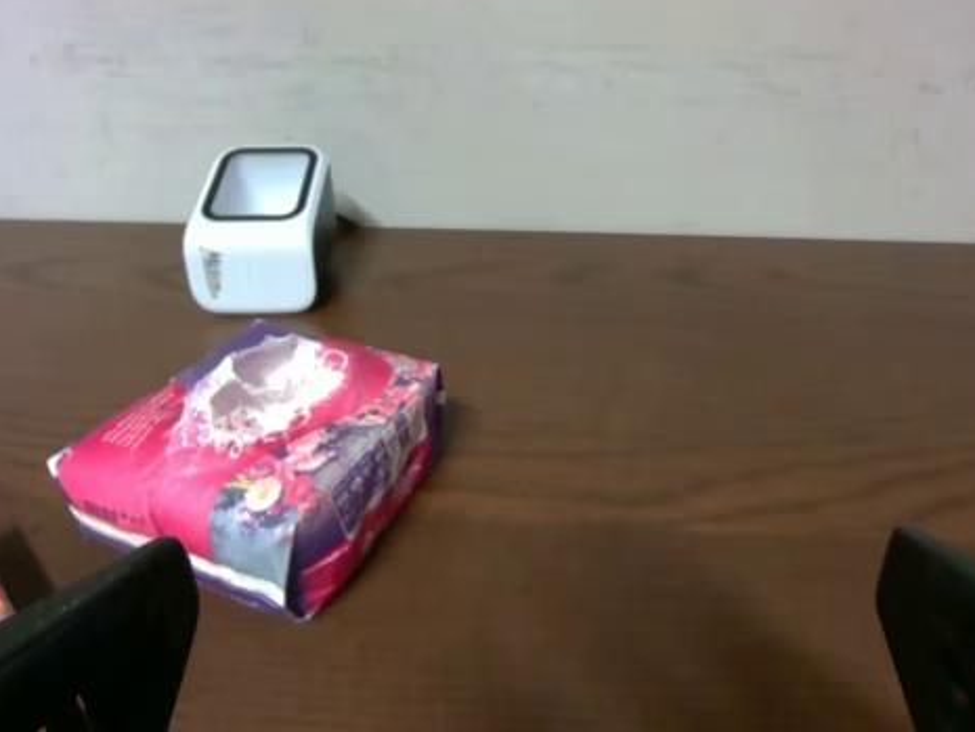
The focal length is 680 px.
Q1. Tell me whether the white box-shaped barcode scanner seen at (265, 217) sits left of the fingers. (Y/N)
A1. Y

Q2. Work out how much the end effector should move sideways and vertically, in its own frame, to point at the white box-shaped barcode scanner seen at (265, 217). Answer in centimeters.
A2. left: 17.9, down: 3.6

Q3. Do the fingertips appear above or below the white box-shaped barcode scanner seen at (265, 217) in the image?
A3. below

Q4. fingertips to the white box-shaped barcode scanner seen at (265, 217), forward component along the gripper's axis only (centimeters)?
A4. 38.2

